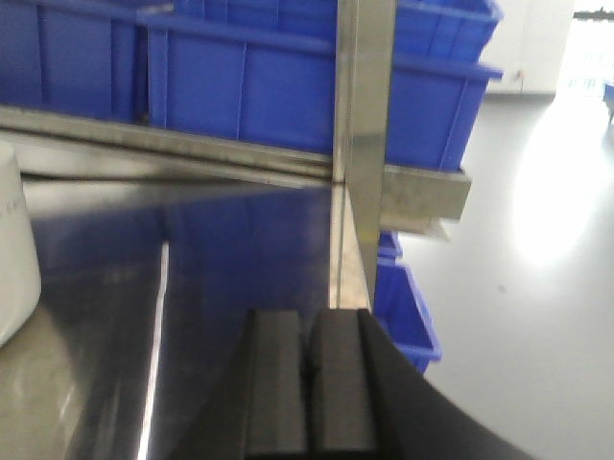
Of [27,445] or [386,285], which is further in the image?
[386,285]

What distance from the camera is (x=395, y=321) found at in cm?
142.7

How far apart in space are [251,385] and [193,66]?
57.1cm

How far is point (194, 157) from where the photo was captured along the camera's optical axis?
644mm

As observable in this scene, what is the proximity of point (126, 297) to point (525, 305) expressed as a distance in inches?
71.12

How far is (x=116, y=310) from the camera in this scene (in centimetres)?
34.6

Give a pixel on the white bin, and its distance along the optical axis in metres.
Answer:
(14, 249), 0.322 metres

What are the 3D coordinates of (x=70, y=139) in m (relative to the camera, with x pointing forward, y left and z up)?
(0.637, 0.314, 0.100)

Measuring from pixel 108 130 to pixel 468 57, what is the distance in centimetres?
47.6

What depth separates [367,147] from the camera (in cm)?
59.2

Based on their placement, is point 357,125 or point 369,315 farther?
point 357,125

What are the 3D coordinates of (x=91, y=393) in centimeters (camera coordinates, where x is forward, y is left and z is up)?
(26.5, 11.9, -10.0)

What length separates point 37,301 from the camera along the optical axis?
347mm

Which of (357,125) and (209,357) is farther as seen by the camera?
(357,125)

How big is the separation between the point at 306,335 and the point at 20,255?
0.297 metres

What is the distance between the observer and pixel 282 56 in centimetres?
58.8

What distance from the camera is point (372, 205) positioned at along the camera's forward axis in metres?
0.622

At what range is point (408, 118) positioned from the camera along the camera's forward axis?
606 millimetres
